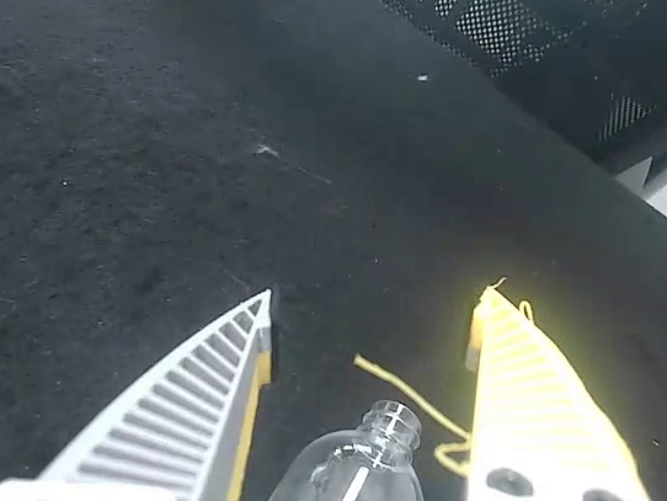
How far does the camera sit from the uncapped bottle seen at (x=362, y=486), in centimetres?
I'd estimate 16.2 centimetres.
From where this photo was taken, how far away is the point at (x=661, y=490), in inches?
About 9.8 inches from the camera.
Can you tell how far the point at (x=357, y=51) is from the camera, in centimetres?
I'd say 37.2 centimetres.
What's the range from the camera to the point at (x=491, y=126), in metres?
It's 0.384 metres away.
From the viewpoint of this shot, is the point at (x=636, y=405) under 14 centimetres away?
No.
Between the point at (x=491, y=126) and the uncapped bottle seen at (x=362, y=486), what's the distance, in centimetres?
Straight line: 28.8 centimetres.
